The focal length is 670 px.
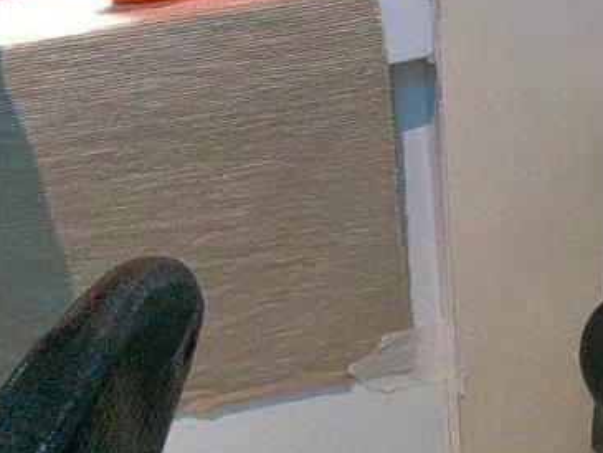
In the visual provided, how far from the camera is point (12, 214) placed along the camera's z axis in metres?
0.306

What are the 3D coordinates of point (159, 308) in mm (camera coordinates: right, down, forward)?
(-18, 11, 88)

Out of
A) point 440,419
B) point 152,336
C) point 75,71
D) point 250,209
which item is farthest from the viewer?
point 440,419

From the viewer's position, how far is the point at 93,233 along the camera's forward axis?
0.316 meters

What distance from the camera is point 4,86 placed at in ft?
0.924

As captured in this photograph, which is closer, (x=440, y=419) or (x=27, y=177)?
(x=27, y=177)

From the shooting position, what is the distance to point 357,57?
0.300m

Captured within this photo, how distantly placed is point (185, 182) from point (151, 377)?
23.6cm

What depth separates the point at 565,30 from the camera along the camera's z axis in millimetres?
312

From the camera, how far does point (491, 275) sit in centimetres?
36.6

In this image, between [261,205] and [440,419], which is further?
[440,419]

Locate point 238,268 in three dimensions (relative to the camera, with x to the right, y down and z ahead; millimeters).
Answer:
(-31, 21, 339)

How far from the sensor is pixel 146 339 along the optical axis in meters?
0.082

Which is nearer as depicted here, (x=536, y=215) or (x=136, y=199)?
(x=136, y=199)

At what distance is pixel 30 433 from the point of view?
0.062 meters

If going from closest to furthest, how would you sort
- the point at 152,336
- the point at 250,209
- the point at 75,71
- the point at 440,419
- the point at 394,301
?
1. the point at 152,336
2. the point at 75,71
3. the point at 250,209
4. the point at 394,301
5. the point at 440,419

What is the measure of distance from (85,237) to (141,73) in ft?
0.267

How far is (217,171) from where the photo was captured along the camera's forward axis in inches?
12.27

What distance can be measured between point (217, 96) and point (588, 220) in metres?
0.213

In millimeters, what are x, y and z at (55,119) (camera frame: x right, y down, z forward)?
(-102, -44, 290)

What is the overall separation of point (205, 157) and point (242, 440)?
7.18 inches

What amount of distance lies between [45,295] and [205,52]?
14.0 cm

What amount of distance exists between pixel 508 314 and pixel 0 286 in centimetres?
26.8
